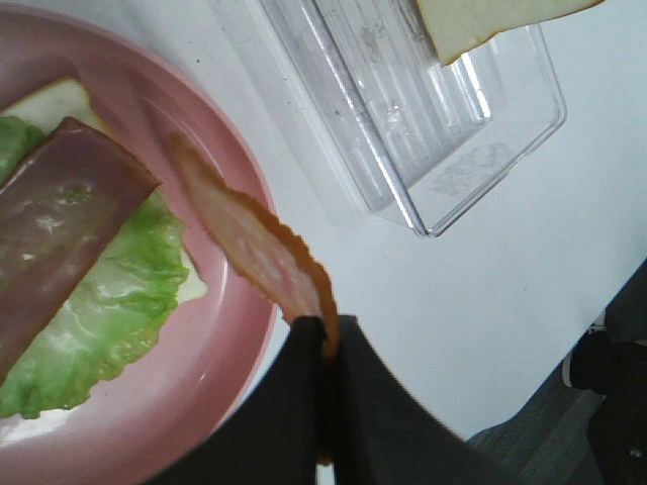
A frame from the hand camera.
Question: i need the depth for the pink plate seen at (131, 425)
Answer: around 235 millimetres

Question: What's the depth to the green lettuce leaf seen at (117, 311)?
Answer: around 207 millimetres

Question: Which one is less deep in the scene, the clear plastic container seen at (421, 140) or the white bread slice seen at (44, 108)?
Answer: the white bread slice

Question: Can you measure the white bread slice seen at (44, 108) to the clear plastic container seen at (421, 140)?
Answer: around 209 millimetres

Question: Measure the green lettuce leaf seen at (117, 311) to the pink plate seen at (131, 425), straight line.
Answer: around 65 millimetres

